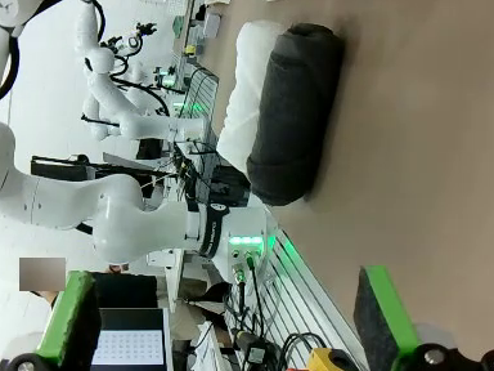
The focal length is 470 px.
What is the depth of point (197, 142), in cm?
212.3
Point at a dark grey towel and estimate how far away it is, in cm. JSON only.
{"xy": [306, 56], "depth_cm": 48.6}
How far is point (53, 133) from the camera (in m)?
4.303
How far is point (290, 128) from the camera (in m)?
0.511
